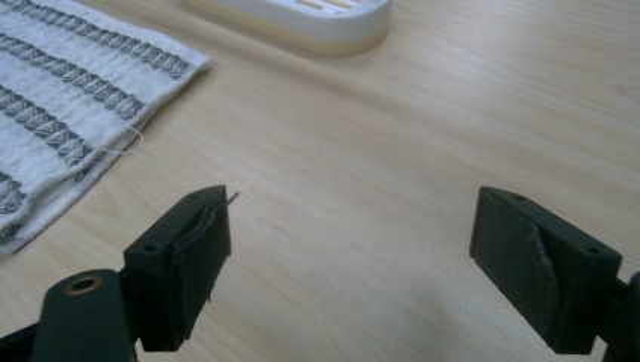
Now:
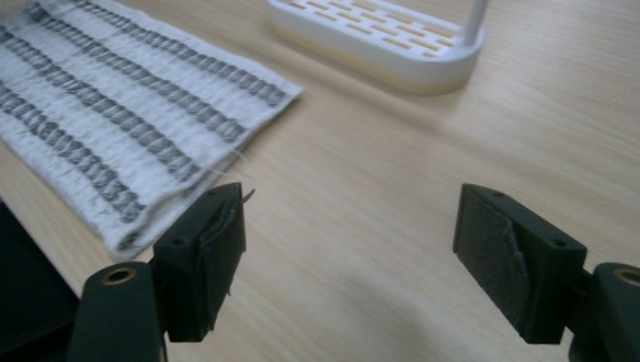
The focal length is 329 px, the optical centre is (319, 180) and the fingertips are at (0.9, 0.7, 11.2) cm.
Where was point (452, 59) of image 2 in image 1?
[362, 13]
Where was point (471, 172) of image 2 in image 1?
[399, 137]
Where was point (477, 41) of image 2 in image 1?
out of view
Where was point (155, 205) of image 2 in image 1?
[39, 192]
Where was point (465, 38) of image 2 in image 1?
out of view
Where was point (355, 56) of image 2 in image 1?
[267, 21]
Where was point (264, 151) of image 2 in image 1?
[168, 126]
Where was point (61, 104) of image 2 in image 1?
out of view
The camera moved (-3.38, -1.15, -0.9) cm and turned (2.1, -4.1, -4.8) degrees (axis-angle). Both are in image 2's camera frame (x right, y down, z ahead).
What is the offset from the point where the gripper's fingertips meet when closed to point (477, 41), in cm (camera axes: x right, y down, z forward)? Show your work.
In image 1: out of view, so can't triangulate
Estimated depth: about 19.2 cm
Right of the camera = (x - centre x) * depth / focal length = (477 - 319) * 19.2 / 329 = 9.2 cm
Down from the camera = (y - centre y) * depth / focal length = (41 - 180) * 19.2 / 329 = -8.1 cm
Offset = (right, down, depth) - fingertips = (9.2, -8.1, 19.2) - (0.9, 0.7, 11.2) = (8.3, -8.8, 8.0) cm
Is that point where the fingertips would close? no
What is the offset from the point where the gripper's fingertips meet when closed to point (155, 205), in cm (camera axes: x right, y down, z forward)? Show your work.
In image 1: (39, 192)
Lens distortion: small
With the camera's turn undone = (39, 192) rotated by (-2.1, 4.1, 4.8) degrees = (77, 182)
Parallax in x = 77 - 155 = -78 px
Pixels from centre = 77 - 319 = -242 px
Depth = (focal length * move right - pixels from centre * move ahead) / parallax = (329 * (-3.38) - (-242) * (-0.9)) / (-78) = (-1112.02 - 217.8) / (-78) = -1329.82 / (-78) = 17.0 cm
Right of the camera = (x - centre x) * depth / focal length = (155 - 319) * 17.0 / 329 = -8.5 cm
Down from the camera = (y - centre y) * depth / focal length = (205 - 180) * 17.0 / 329 = 1.3 cm
Offset = (right, down, depth) - fingertips = (-8.5, 1.3, 17.0) - (0.9, 0.7, 11.2) = (-9.4, 0.6, 5.8) cm
Is that point where the fingertips would close? no
